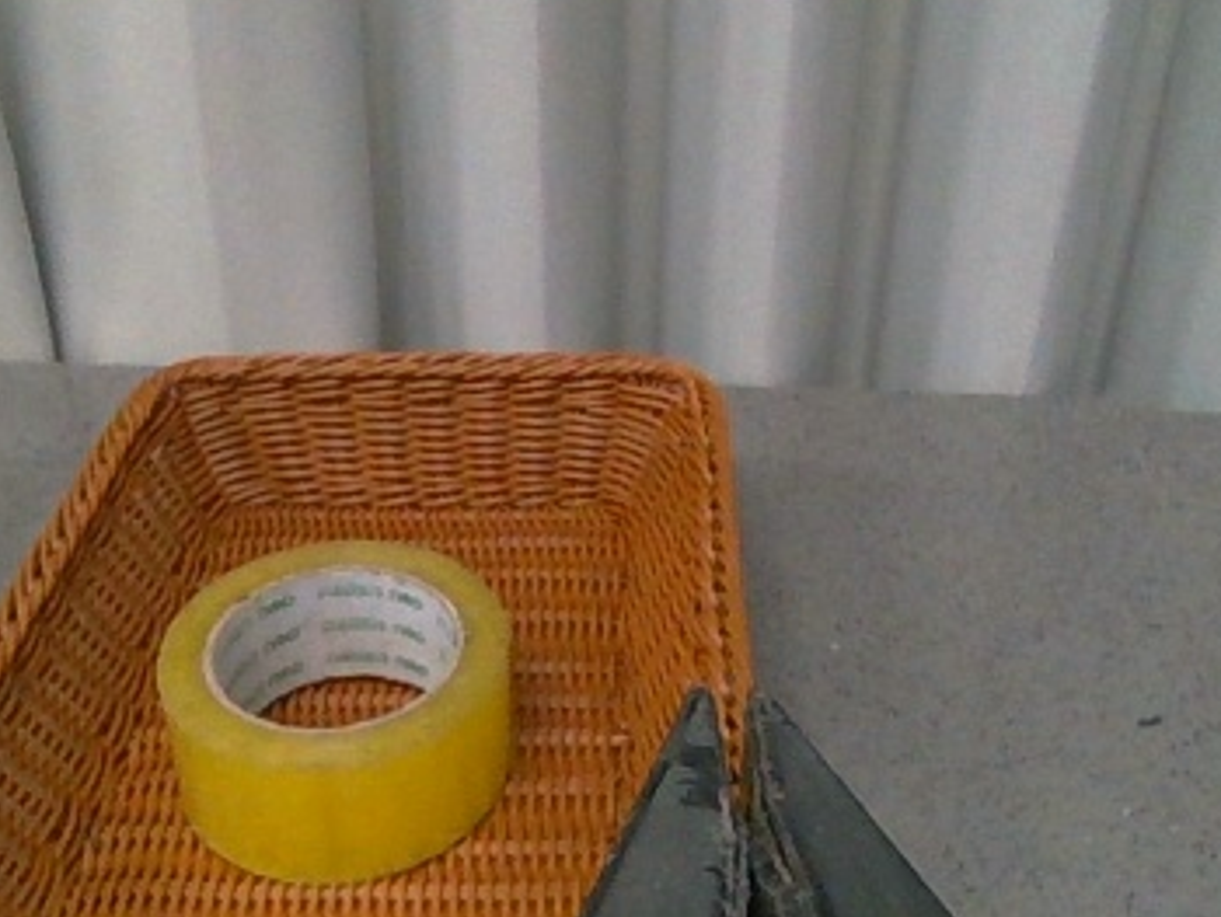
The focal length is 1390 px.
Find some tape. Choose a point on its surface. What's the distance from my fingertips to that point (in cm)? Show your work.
Where the fingertips would meet: at (686, 722), depth ≈ 10.0 cm
Tape: at (354, 803), depth ≈ 40.2 cm
Forward = object depth − fingertip depth = 40.2 − 10.0 = 30.2 cm
Right of the fingertips ≈ -7.2 cm
Down from the fingertips ≈ 9.1 cm
Total distance = √(forward² + right² + down²) = √(30.2² + (-7.2)² + 9.1²) = 32.4 cm
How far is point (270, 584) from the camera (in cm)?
46.7
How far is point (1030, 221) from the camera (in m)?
0.67
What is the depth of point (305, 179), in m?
0.68
